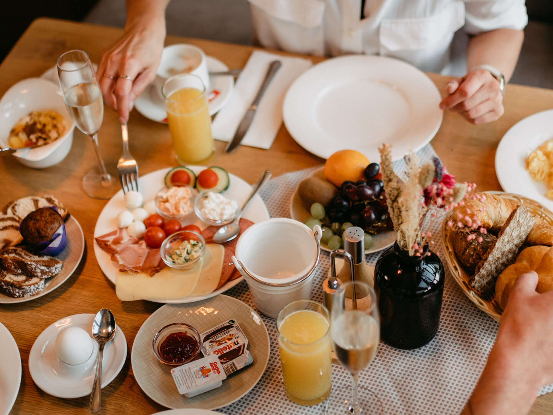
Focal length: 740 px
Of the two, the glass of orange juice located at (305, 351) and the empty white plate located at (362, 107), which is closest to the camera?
The glass of orange juice sits closer.

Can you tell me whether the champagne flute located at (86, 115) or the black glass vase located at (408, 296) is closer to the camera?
The black glass vase, it seems.

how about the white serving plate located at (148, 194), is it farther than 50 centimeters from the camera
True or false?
True

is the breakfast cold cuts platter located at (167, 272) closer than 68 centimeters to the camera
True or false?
False

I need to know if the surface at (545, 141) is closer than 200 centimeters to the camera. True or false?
True

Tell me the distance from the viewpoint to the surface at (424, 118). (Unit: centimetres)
I'd estimate 122.8 centimeters.

